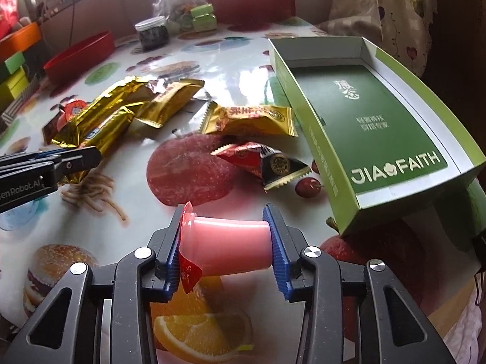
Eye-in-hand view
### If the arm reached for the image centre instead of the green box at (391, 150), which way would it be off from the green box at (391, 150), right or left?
Left.

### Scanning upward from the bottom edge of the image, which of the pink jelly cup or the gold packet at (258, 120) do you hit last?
The gold packet.

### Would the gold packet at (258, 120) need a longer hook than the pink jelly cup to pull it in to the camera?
Yes.

